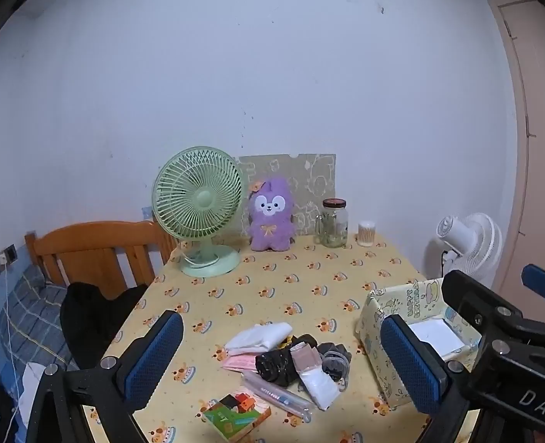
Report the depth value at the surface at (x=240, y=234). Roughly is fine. About 82 cm from the camera.
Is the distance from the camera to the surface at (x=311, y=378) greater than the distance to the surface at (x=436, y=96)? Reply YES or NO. NO.
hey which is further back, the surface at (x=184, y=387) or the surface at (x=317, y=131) Looks like the surface at (x=317, y=131).
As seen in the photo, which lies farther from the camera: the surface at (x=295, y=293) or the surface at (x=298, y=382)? The surface at (x=295, y=293), it's more distant.
